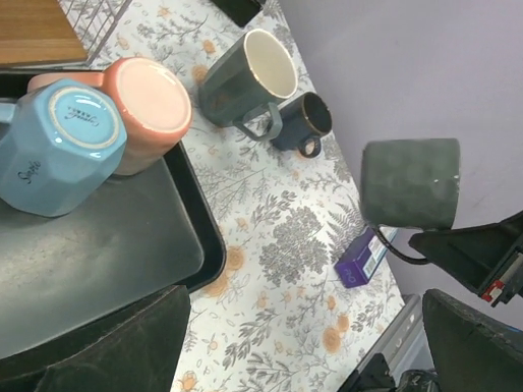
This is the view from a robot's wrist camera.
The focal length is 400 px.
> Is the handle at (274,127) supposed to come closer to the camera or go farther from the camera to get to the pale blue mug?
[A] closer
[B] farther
A
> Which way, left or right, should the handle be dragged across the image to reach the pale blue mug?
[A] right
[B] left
B
